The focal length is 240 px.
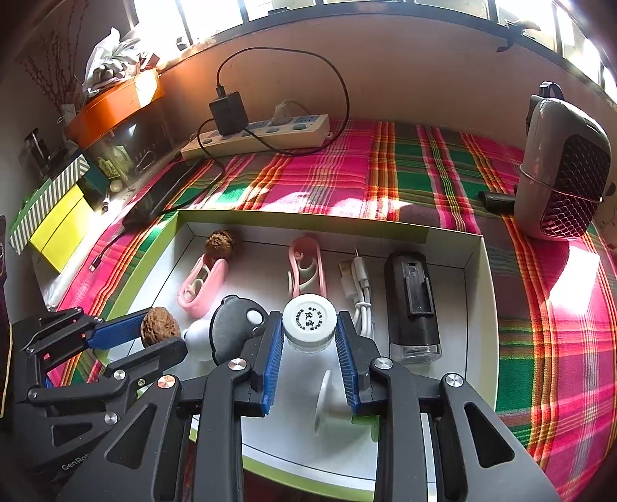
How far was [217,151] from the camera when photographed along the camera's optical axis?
0.33 meters

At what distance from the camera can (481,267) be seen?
113mm

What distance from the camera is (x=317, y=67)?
29.5cm

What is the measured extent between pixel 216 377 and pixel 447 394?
7.7 cm

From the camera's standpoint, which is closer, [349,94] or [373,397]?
[373,397]

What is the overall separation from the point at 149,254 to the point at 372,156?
0.843 feet

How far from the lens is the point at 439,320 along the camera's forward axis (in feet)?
0.41

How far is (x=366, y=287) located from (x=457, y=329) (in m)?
0.07

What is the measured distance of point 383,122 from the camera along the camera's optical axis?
1.080 feet

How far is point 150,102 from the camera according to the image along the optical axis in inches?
12.87

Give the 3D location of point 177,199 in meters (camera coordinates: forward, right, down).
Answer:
(0.279, -0.175, -0.081)

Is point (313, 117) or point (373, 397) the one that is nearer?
point (373, 397)

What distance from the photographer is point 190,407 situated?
2.44 inches

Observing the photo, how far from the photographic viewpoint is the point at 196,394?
6.5cm

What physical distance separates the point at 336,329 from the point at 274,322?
0.03 m

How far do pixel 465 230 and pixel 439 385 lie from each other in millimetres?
149

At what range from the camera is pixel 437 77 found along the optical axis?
0.24 m

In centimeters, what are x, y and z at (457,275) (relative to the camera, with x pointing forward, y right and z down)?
(14.0, 10.4, 1.1)

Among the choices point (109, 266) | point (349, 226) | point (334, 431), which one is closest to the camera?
point (334, 431)

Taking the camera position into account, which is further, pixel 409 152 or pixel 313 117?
pixel 313 117

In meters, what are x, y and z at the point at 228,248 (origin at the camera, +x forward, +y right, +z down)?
(0.167, -0.058, -0.008)

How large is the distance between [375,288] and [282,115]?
0.30 m

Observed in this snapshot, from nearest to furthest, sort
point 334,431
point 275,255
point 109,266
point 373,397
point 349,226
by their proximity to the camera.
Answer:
point 373,397 < point 334,431 < point 349,226 < point 275,255 < point 109,266
